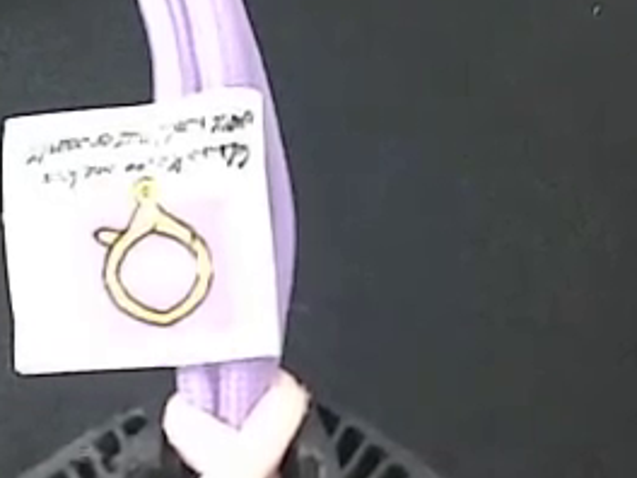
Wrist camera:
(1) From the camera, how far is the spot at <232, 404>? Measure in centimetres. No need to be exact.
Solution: Close to 13 cm.
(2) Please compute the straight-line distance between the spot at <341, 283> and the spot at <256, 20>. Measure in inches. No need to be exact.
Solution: It's about 4 in.
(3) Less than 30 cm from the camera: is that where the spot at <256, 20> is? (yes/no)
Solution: No
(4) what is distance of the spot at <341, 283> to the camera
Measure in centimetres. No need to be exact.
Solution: Estimated at 35 cm.
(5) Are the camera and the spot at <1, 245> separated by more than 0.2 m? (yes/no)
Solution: Yes
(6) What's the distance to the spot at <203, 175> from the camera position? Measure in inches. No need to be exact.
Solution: It's roughly 5 in from the lens.
